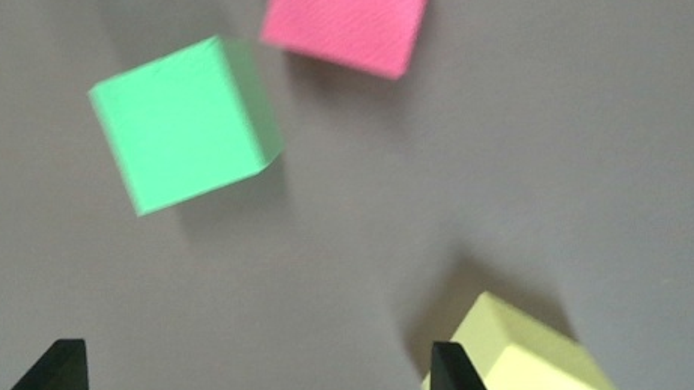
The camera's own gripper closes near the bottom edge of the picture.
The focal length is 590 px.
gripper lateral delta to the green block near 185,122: Left: 37 mm.
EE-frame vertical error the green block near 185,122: Up: 68 mm.
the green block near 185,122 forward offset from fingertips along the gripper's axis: 91 mm.
